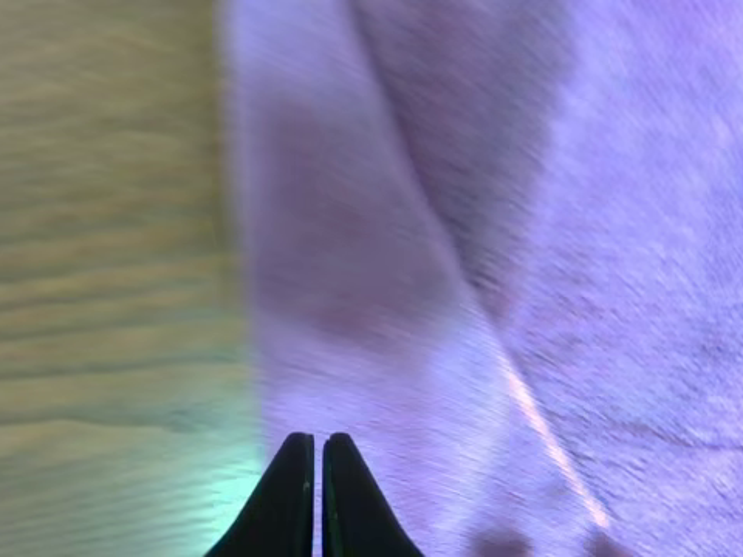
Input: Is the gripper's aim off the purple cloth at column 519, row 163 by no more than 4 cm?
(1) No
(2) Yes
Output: 1
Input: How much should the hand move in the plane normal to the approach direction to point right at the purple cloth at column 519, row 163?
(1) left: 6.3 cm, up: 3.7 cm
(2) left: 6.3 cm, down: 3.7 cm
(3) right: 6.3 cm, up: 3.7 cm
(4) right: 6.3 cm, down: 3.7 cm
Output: 3
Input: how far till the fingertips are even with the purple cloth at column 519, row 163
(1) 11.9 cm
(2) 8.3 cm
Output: 2
